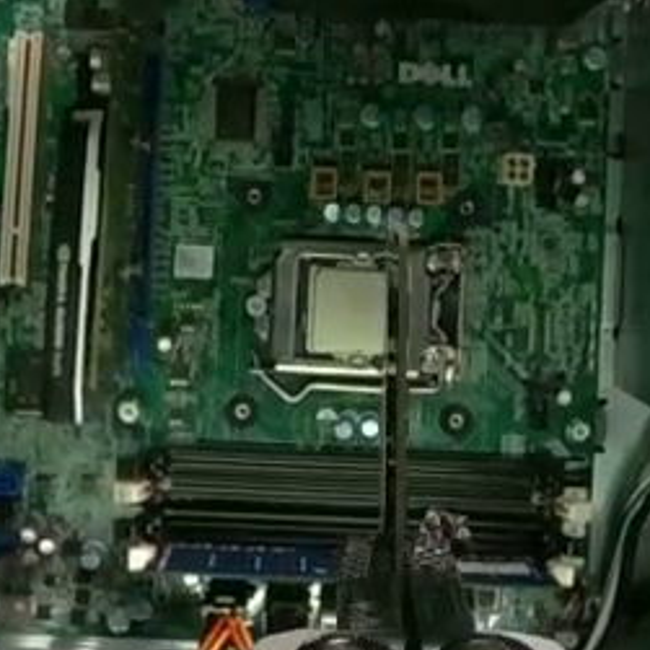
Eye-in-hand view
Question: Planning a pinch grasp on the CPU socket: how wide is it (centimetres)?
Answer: I'd put it at 7.2 centimetres.

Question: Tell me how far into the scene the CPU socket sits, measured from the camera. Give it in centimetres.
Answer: The depth is 35.5 centimetres.

